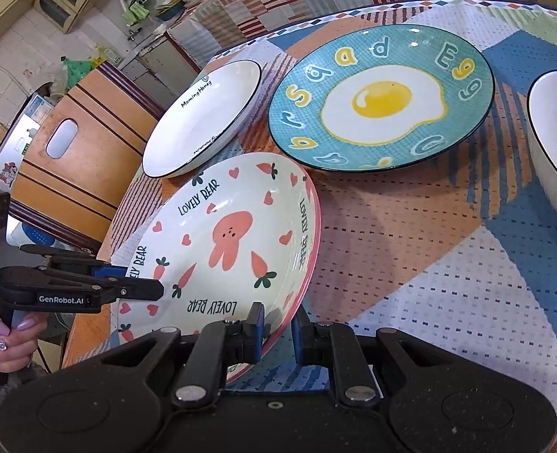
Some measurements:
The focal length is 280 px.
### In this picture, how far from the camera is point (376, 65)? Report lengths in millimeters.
238 mm

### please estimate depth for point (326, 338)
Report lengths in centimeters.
9 cm

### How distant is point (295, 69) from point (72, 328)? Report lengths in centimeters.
47 cm

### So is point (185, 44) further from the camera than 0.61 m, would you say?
Yes

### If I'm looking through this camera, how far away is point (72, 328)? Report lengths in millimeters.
344 mm

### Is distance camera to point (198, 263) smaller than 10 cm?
No

